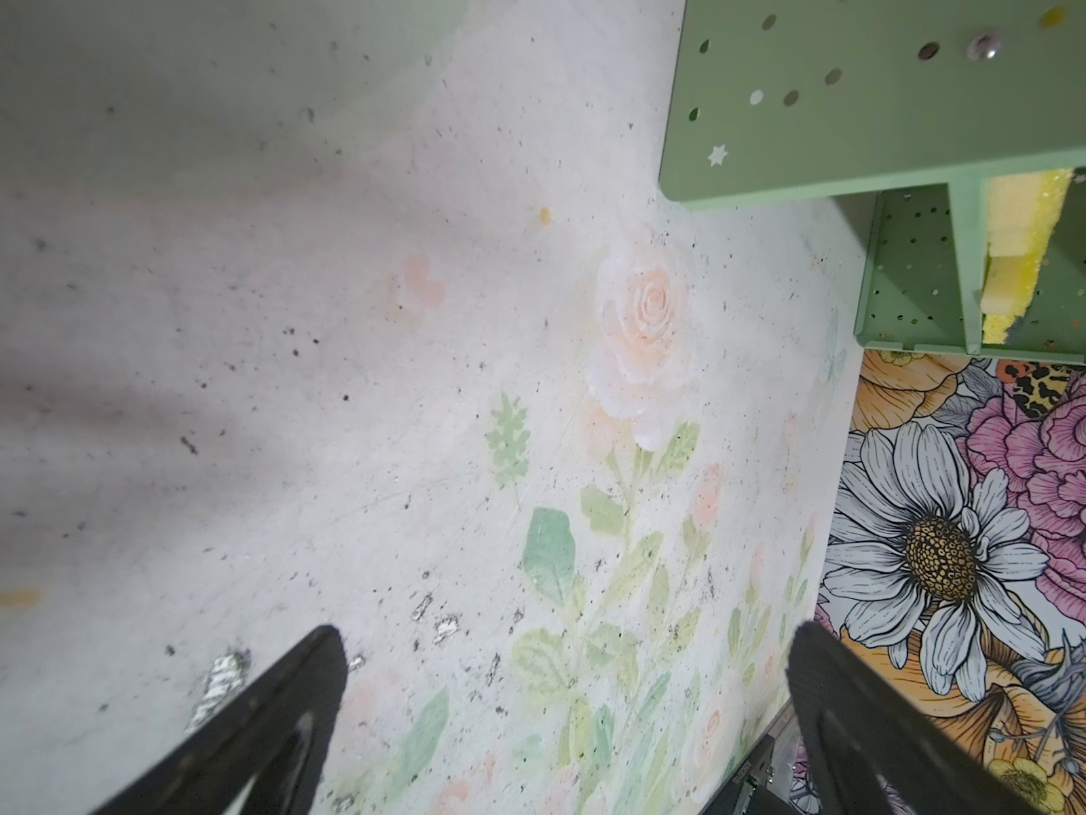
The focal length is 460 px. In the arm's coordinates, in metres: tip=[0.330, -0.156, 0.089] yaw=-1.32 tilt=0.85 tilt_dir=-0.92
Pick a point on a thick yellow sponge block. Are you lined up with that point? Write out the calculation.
Thick yellow sponge block: pixel (1027, 196)
Spot straight below the gripper: (386, 530)
Gap right in the picture ≈ 0.193 m
Gap up in the picture ≈ 0.105 m
Picture right, in the arm's axes = (cos(yaw), sin(yaw)) = (cos(-1.32), sin(-1.32)) = (0.248, -0.969)
Picture up, in the arm's axes = (-sin(yaw), cos(yaw)) = (0.969, 0.248)
Move = gap right × picture right + gap up × picture up = 0.193 × (0.248, -0.969) + 0.105 × (0.969, 0.248) = (0.150, -0.161) m
New position = tip + move = (0.330, -0.156) + (0.150, -0.161) = (0.480, -0.317) m
Length of the move = √(0.150² + (-0.161)²) = 0.220 m
Lined up (within 0.02 m)? 0.220 ≥ 0.02, so no
